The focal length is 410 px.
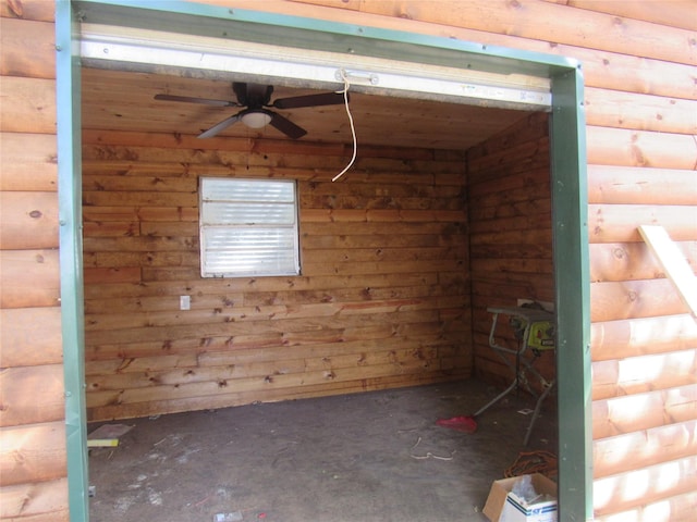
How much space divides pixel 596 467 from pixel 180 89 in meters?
3.22

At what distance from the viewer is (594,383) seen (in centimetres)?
160

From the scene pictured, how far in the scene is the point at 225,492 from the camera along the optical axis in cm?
249

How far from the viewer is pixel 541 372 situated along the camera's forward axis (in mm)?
3793

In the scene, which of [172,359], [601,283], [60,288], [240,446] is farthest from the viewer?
[172,359]

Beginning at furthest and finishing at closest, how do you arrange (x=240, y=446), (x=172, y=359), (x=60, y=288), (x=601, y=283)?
(x=172, y=359), (x=240, y=446), (x=601, y=283), (x=60, y=288)

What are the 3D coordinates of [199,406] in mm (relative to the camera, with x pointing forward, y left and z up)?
(3857, 1393, -1362)

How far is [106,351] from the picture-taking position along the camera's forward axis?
367 cm

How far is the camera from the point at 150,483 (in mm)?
2619

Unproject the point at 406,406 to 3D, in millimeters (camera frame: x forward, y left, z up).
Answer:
(3891, -551, -1374)

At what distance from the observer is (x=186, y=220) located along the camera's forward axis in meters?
3.83

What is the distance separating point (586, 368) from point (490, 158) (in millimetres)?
3305

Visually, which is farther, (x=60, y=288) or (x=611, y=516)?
(x=611, y=516)

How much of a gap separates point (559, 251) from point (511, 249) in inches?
104

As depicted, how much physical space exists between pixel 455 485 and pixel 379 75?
7.67 feet

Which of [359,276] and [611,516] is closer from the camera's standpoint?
[611,516]

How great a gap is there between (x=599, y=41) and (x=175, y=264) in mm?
3499

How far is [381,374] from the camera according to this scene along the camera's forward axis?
4.43m

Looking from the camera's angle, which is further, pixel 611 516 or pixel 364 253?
pixel 364 253

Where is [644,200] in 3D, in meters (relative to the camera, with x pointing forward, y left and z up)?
(1.71, -1.22, 0.25)

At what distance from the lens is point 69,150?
1108 mm

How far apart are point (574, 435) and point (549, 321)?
63.6 inches

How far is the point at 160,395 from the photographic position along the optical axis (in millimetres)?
3775
